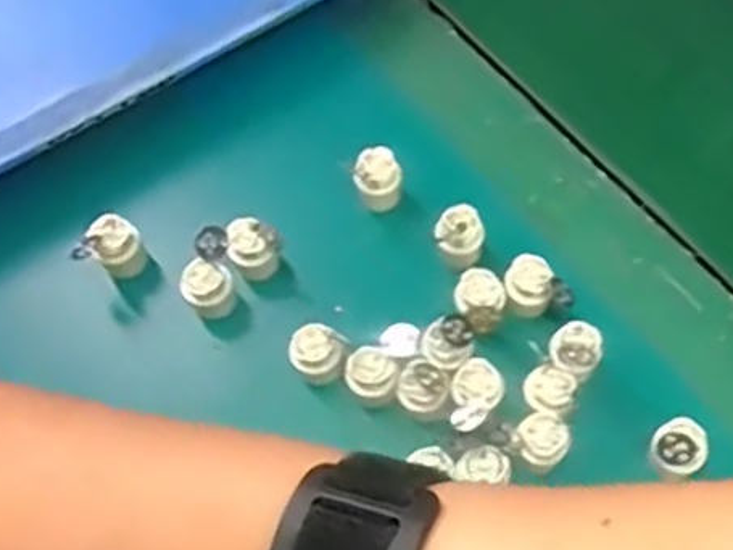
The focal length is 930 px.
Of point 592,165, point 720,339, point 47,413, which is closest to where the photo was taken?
point 47,413

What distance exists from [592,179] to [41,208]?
0.888ft

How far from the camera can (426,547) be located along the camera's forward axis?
0.665 ft

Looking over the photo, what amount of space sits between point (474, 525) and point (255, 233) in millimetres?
231

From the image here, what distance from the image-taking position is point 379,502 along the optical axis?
0.693ft

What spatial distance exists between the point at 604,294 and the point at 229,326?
0.580ft

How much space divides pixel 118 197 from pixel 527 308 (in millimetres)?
213

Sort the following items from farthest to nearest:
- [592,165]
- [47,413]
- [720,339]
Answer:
[592,165]
[720,339]
[47,413]

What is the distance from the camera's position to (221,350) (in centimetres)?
44.0

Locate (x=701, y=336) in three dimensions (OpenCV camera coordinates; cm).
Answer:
(15.3, 2.8, 41.2)

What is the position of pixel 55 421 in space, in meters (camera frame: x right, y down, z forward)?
(-0.084, 0.040, 0.258)

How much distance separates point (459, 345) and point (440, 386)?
0.019 meters

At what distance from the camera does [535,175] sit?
0.454 meters

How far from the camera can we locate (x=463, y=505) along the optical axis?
21.0 cm

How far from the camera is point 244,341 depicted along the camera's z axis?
17.40 inches

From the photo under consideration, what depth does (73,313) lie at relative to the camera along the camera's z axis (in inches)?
19.90

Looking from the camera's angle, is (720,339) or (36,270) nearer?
(720,339)

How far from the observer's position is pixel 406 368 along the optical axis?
0.381 meters

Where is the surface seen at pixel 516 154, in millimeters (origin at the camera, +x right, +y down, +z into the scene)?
(75, -60, 458)

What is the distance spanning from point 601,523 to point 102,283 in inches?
14.24

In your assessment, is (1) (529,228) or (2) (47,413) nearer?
(2) (47,413)

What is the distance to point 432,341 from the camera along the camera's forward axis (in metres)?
0.388

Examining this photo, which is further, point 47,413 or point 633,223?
point 633,223
